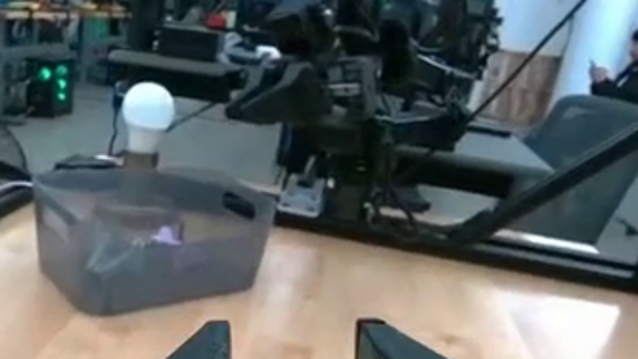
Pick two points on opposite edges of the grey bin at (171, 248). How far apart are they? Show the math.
True size ≈ 19.7 cm
Edge pixels: (37, 241), (265, 241)
Size in the image = 265 - 37 = 228 px
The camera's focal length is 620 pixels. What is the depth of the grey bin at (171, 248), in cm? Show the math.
Depth = focal length * true size / size in the image = 620 * 19.7 / 228 = 53.6 cm
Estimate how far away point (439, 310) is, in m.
0.586
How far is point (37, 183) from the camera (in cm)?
53.1
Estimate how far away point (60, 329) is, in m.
0.460
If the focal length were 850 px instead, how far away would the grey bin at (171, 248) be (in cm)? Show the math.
Depth = focal length * true size / size in the image = 850 * 19.7 / 228 = 73.4 cm
